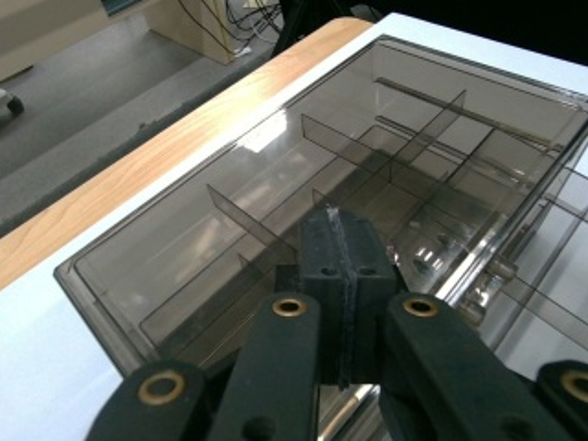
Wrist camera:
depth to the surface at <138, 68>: 1.64 m
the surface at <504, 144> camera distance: 0.23 m
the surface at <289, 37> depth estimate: 1.32 m
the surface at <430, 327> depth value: 0.07 m
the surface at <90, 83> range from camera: 1.61 m
